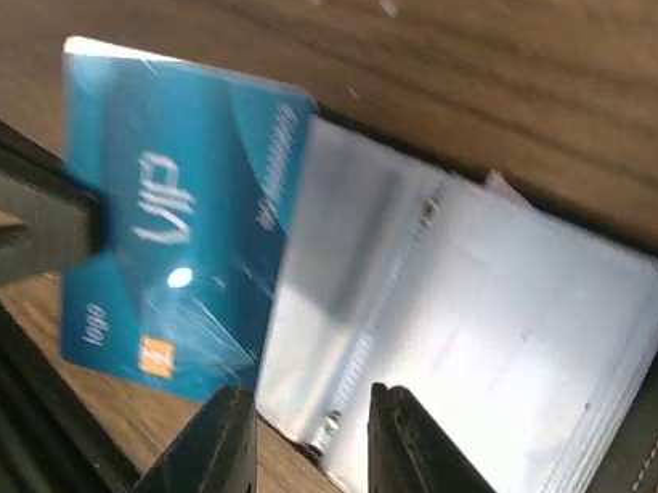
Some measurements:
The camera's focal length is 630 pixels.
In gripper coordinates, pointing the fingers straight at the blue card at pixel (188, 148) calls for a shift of 2.7cm to the left and 2.4cm up.
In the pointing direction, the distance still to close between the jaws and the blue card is 5.5cm.
